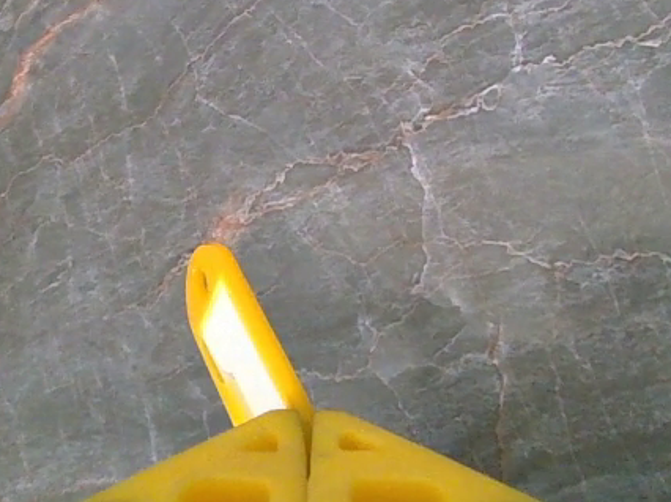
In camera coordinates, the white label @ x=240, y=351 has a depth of 0.105 m.
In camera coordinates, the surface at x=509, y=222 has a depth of 0.151 m.
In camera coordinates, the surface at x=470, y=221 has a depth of 0.155 m.
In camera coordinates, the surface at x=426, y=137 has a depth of 0.160 m.
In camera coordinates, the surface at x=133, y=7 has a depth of 0.205 m.
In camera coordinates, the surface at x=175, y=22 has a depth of 0.197 m.
